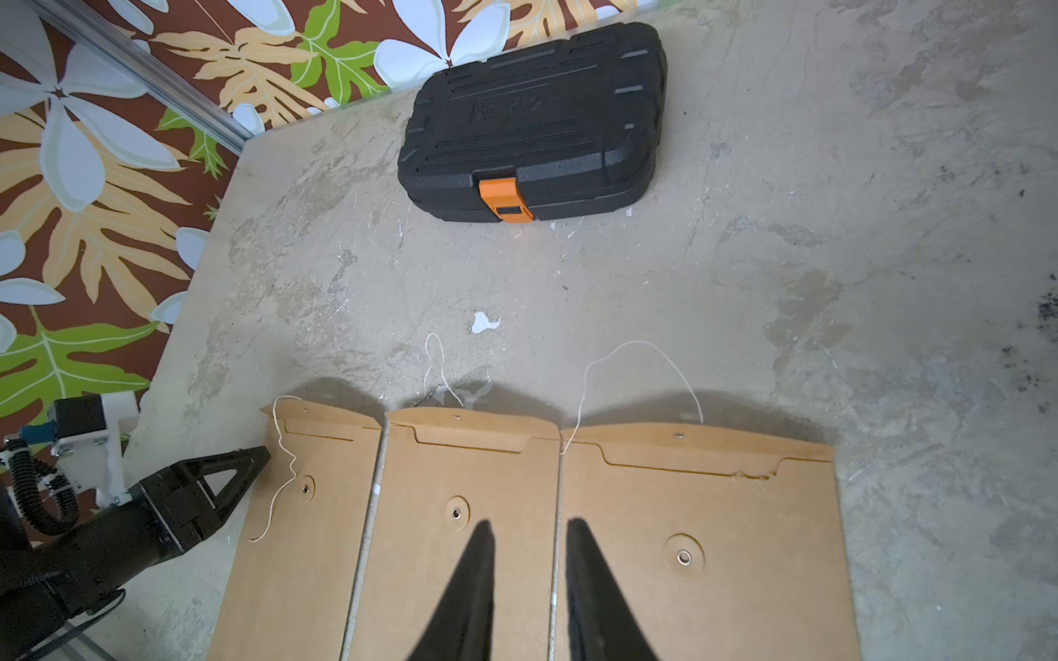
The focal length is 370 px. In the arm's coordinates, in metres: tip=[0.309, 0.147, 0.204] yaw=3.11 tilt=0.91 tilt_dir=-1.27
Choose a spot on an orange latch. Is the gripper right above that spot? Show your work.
Orange latch: at (501, 196)
Going straight down, the gripper lands at: (636, 509)
Offset right in the image ≈ -0.086 m
Offset up in the image ≈ 0.239 m
Image right, in the arm's axes = (cos(yaw), sin(yaw)) = (cos(3.11), sin(3.11)) = (-1.000, 0.032)
Image up, in the arm's axes = (-sin(yaw), cos(yaw)) = (-0.032, -1.000)
Move = offset right × image right + offset up × image up = -0.086 × (-1.000, 0.032) + 0.239 × (-0.032, -1.000) = (0.078, -0.242) m
Goal = tip + move = (0.309, 0.147) + (0.078, -0.242) = (0.387, -0.095) m
Distance to move = √(0.078² + (-0.242)²) = 0.254 m
Lined up (within 0.02 m)? 0.254 ≥ 0.02, so no
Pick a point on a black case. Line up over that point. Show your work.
Black case: at (549, 115)
Going straight down, the gripper lands at: (636, 509)
Offset right in the image ≈ -0.033 m
Offset up in the image ≈ 0.285 m
Image right, in the arm's axes = (cos(yaw), sin(yaw)) = (cos(3.11), sin(3.11)) = (-1.000, 0.032)
Image up, in the arm's axes = (-sin(yaw), cos(yaw)) = (-0.032, -1.000)
Move = offset right × image right + offset up × image up = -0.033 × (-1.000, 0.032) + 0.285 × (-0.032, -1.000) = (0.024, -0.286) m
Goal = tip + move = (0.309, 0.147) + (0.024, -0.286) = (0.333, -0.139) m
Distance to move = √(0.024² + (-0.286)²) = 0.287 m
Lined up before moving (within 0.02 m)? 0.287 ≥ 0.02, so no
